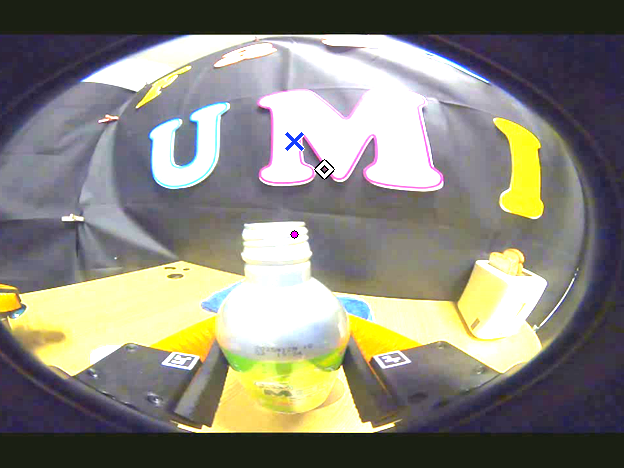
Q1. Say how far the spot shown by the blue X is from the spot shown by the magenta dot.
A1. About 16.9 inches.

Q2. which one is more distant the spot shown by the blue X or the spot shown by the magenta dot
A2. The spot shown by the blue X.

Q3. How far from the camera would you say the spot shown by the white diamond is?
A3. About 17.6 inches.

